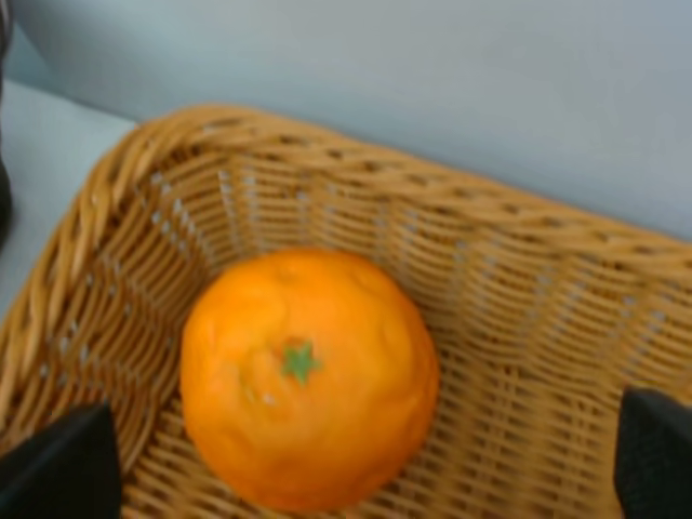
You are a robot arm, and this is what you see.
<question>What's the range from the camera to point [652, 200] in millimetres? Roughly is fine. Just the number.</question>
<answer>240</answer>
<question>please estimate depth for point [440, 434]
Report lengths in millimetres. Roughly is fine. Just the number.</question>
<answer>259</answer>
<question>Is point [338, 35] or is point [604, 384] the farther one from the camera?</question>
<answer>point [604, 384]</answer>
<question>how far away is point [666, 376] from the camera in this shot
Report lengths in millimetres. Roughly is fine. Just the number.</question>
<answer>251</answer>
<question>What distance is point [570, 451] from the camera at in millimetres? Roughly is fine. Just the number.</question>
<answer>260</answer>
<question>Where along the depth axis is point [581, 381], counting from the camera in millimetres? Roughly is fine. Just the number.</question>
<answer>267</answer>
